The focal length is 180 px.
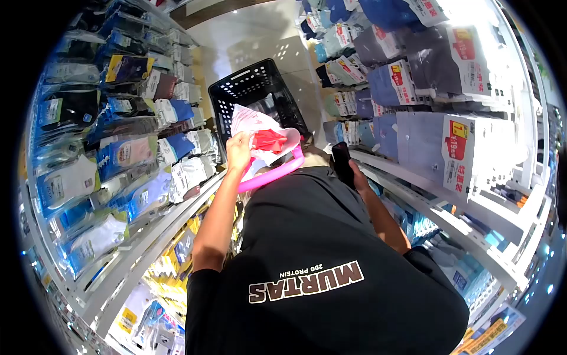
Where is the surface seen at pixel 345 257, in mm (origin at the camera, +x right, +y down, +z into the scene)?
(65, 88, 219)

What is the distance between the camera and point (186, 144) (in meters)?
0.719

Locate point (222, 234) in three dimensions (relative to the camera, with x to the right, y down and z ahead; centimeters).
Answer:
(-16.6, 10.1, 37.8)

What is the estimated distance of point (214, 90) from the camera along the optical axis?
0.812 meters

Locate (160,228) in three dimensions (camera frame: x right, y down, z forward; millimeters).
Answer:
(-508, 145, 532)

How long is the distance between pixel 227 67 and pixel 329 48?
3.167ft

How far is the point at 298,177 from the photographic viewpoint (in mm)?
451

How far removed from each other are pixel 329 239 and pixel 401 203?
0.391m

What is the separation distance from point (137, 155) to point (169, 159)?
0.659 feet

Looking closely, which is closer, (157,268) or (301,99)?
(157,268)

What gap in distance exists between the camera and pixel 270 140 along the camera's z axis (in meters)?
0.631

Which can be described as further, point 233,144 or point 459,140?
point 233,144

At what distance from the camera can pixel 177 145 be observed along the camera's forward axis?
26.45 inches

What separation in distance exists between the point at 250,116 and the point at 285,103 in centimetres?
75.9

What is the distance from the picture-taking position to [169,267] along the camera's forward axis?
469 millimetres

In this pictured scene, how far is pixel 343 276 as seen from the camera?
0.640 ft

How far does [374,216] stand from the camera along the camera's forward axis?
1.571 feet

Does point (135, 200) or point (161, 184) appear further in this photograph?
point (161, 184)

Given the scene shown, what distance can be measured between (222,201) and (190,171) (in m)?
0.450

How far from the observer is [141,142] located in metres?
0.420

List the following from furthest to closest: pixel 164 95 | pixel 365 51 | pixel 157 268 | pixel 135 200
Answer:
1. pixel 164 95
2. pixel 157 268
3. pixel 365 51
4. pixel 135 200

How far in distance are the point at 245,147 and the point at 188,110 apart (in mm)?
511

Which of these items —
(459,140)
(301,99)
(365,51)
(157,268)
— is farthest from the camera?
(301,99)
